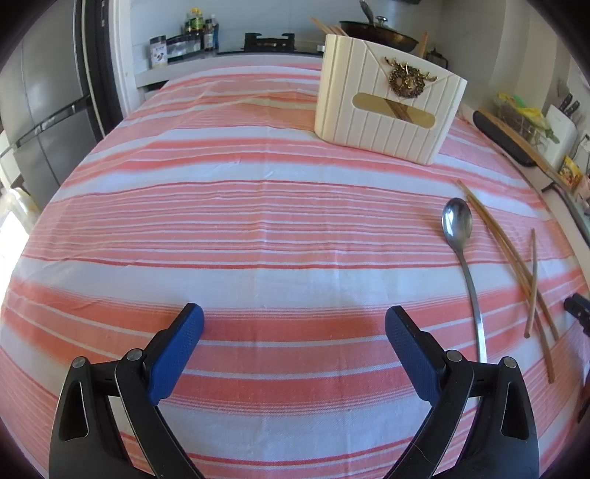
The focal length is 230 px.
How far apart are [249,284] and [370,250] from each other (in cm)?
8.1

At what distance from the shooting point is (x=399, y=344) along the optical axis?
0.292ft

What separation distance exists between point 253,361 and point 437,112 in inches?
10.71

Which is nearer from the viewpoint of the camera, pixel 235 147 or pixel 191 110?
pixel 235 147

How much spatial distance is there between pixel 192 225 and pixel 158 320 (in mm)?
70

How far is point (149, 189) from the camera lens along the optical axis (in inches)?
6.60

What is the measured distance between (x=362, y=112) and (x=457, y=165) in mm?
176

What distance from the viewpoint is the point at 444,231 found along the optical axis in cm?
15.8

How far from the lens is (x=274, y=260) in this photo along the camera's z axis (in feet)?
0.445

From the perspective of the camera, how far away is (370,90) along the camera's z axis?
17.6 cm

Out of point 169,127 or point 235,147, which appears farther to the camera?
point 169,127

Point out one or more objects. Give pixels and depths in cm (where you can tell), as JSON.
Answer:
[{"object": "metal spoon", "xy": [463, 258], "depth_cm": 14.8}, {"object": "white ribbed utensil holder", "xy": [387, 107], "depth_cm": 18.7}, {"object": "fridge", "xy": [41, 111]}]

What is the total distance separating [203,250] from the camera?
13.6 cm

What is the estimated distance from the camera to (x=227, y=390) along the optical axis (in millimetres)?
89

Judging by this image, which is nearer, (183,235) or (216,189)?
(183,235)

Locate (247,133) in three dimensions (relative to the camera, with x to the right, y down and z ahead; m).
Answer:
(-0.050, -0.124, 0.231)

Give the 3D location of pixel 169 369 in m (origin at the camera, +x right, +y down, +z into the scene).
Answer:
(-0.048, 0.049, 0.069)

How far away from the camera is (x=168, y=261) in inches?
5.05
